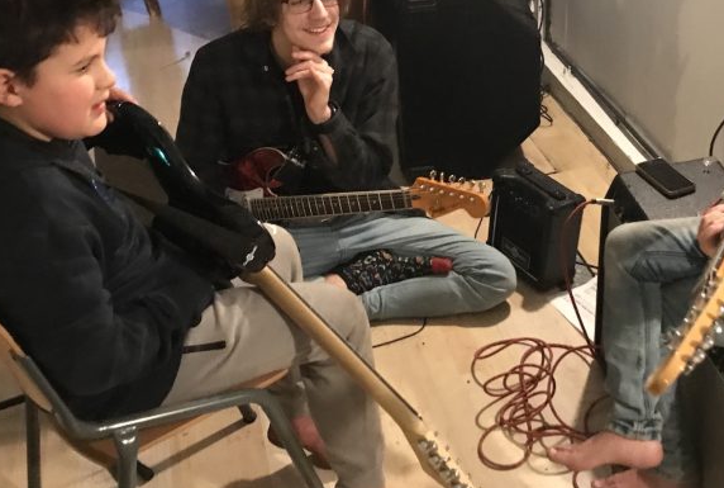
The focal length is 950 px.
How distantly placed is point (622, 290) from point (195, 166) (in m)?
0.93

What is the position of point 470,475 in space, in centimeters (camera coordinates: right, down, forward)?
(20, 43, 175)

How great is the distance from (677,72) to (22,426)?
1706 mm

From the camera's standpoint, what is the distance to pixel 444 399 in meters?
1.92

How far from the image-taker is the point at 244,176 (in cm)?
204

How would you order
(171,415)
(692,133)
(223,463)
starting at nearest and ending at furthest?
(171,415) → (223,463) → (692,133)

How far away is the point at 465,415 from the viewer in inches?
74.1

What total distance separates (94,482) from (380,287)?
716 mm

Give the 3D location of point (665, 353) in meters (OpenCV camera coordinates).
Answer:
(0.51, 0.18, 1.55)

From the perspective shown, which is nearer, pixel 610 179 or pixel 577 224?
pixel 577 224

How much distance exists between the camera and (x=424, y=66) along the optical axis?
2.53m

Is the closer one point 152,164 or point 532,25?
point 152,164

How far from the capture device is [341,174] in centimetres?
199

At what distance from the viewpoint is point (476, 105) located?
8.45 ft

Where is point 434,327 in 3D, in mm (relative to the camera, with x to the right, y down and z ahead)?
(164, 188, 2124)

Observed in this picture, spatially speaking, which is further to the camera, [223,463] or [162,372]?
[223,463]

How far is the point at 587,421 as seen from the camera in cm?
184

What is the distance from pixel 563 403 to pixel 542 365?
0.37 ft

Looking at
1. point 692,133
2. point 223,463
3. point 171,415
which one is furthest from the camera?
point 692,133

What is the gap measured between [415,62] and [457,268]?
691 millimetres

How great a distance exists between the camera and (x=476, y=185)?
6.33ft

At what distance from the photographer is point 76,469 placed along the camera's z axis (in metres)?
1.87

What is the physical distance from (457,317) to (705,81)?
804mm
